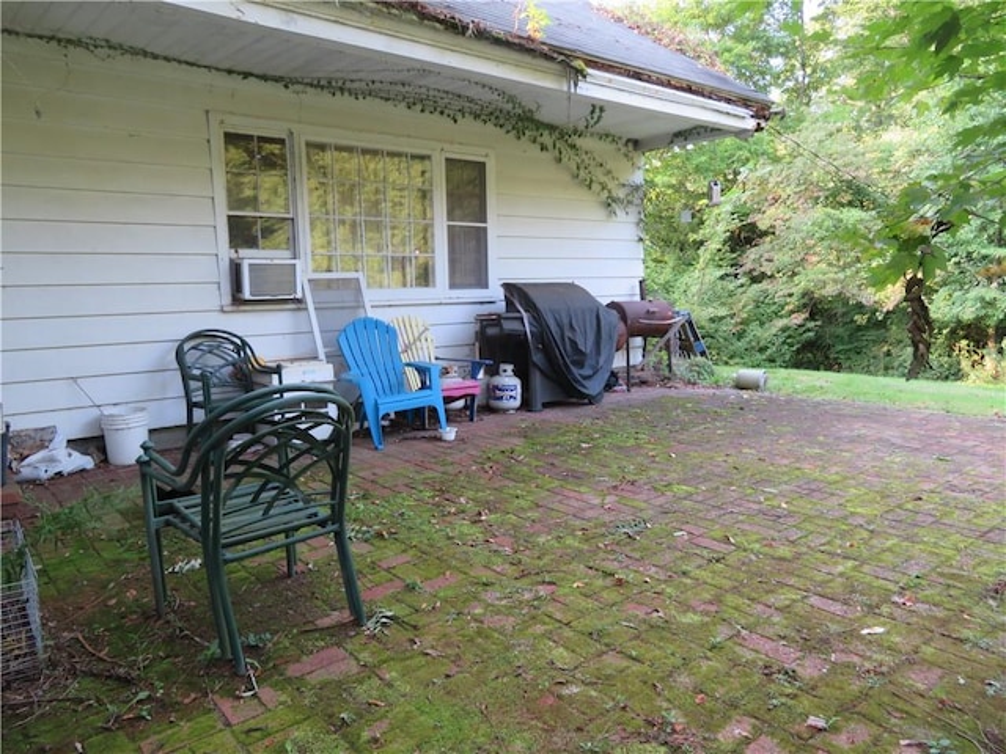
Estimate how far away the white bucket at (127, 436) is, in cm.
425.0
